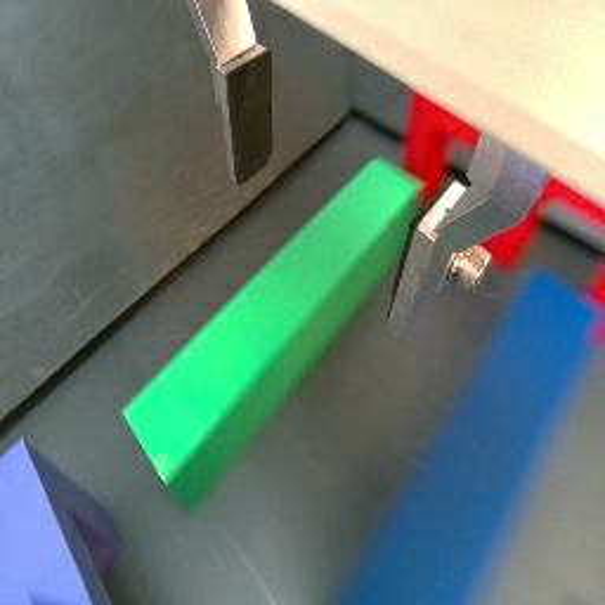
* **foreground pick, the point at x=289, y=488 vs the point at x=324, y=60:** The point at x=289, y=488
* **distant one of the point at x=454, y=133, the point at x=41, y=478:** The point at x=454, y=133
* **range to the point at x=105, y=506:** 19.0 cm
